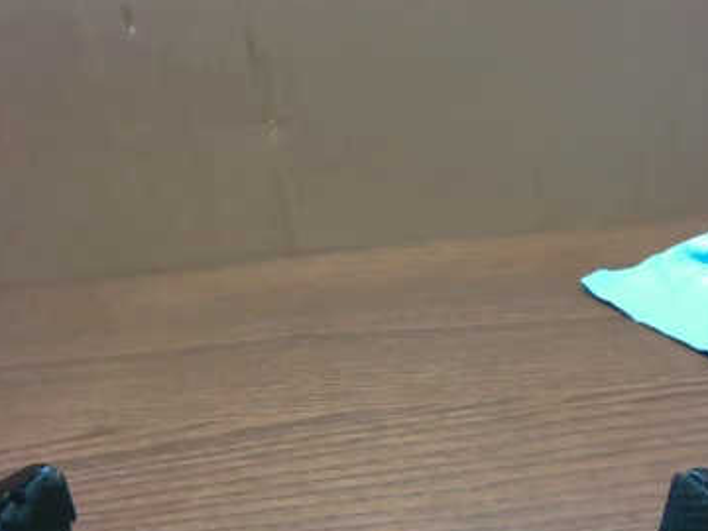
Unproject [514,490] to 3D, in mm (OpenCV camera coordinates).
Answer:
(83, 117, 328)

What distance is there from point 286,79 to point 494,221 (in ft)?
0.764

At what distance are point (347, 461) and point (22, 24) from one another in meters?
0.464

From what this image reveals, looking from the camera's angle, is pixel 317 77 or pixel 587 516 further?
pixel 317 77

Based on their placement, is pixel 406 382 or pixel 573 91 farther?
pixel 573 91

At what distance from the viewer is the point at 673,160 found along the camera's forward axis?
571mm

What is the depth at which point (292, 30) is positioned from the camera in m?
0.542

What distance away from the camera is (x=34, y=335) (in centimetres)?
56.4

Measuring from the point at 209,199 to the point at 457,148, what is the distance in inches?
9.40

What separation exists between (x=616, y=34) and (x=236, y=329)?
15.74 inches

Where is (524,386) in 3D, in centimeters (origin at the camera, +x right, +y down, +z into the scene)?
(10.9, 7.7, 40.4)

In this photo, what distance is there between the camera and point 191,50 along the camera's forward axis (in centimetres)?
55.3

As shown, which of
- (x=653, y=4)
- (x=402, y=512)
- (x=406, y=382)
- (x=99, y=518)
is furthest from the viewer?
(x=653, y=4)

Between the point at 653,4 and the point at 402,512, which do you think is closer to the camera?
the point at 402,512

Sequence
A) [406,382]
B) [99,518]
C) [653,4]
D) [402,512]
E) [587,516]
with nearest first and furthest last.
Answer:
[587,516], [402,512], [99,518], [406,382], [653,4]

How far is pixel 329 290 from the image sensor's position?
562 mm

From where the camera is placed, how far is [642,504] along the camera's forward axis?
30.8 cm

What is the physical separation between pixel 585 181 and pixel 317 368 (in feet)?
1.018

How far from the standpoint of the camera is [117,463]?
1.294 feet

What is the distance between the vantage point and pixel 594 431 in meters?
0.358

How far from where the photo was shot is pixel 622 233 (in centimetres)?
57.9

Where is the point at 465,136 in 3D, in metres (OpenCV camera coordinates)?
(0.100, -0.116, 0.573)

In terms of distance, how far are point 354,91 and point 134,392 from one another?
308mm
